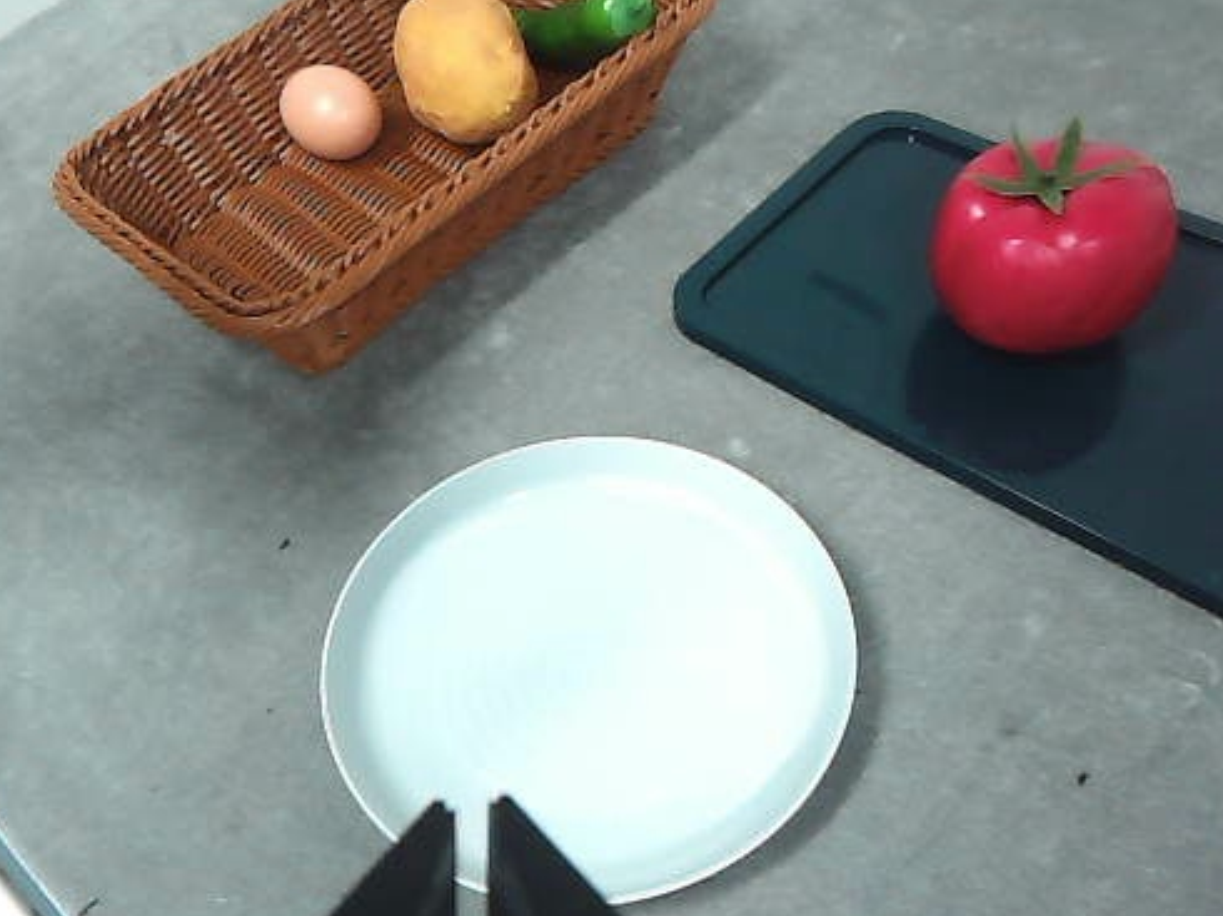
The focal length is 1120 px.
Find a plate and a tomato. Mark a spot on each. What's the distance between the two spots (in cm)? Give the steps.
Plate: pixel (590, 662), depth ≈ 40.4 cm
Tomato: pixel (1052, 243), depth ≈ 39.2 cm
Difference in the image plane ≈ 21.6 cm
Depth difference = 40.4 − 39.2 = 1.2 cm
Distance = √(difference in the image plane² + depth difference²) = √(21.6² + 1.2²) = 21.6 cm
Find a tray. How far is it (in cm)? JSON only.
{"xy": [1146, 448], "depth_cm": 40.5}
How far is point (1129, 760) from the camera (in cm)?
35.0
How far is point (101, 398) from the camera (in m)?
0.54
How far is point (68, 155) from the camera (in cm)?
55.2
